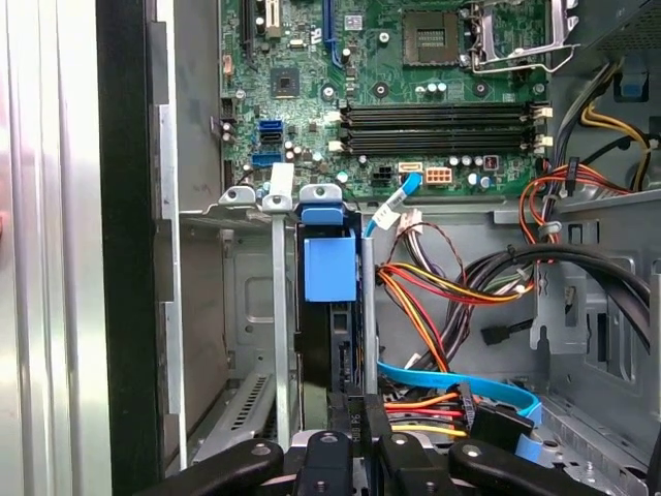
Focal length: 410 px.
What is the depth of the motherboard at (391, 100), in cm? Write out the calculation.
Physical span ≈ 24.2 cm
Edge pixels: (221, 100), (544, 100)
Apparent span = 544 - 221 = 323 px
Distance = focal length * physical span / apparent span = 410 * 24.2 / 323 = 30.7 cm
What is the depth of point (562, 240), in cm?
28.8
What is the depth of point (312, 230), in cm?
16.9
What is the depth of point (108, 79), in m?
0.151
